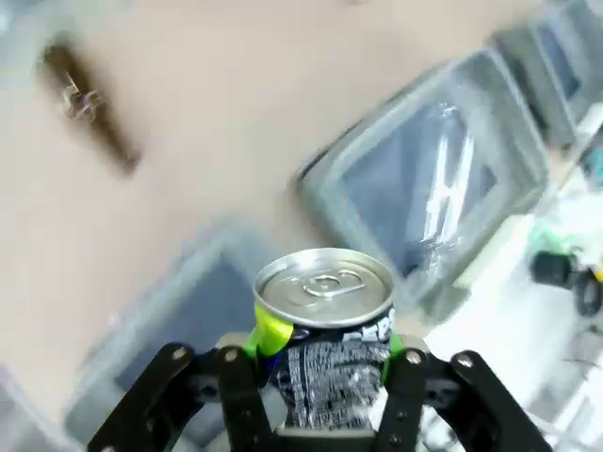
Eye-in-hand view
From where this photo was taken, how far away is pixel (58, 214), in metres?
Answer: 0.337
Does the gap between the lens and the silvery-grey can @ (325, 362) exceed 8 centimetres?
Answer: yes
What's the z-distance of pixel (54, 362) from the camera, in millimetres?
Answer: 341
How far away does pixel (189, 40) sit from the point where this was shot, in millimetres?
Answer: 356
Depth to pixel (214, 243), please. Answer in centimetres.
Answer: 37.8
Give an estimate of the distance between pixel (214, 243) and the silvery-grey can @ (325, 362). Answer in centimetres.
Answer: 29.2
